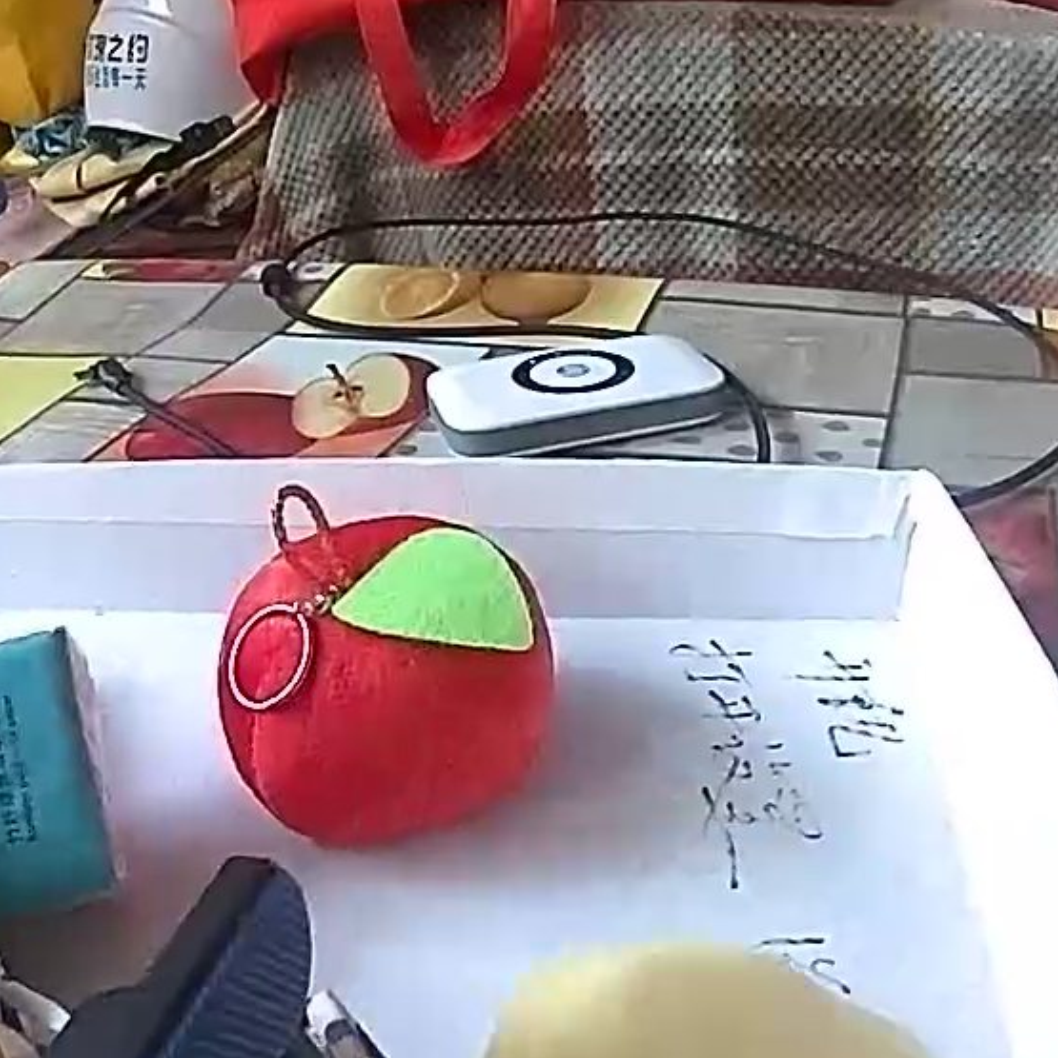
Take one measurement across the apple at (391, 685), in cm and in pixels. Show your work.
Real span ~ 6.1 cm
Edges: (220, 644), (550, 723)
Span in the image = sqrt((550 - 220)**2 + (723 - 644)**2) = 339 px
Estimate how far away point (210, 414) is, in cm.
39.6
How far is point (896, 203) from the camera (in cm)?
56.8
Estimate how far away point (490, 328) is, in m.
0.459
